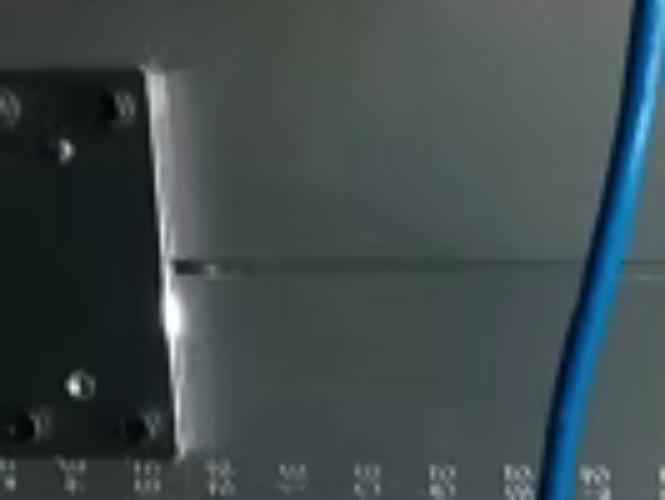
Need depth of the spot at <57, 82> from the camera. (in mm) The camera is 397 millimeters from the spot at <57, 82>.
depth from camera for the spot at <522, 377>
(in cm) 37.6 centimeters or so.
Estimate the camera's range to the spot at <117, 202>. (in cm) Depth: 39.6 centimeters.
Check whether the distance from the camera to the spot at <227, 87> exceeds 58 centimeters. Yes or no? No
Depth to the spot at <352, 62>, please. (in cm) 38.0 centimeters from the camera.
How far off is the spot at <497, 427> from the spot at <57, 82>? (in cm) 13.9 centimeters
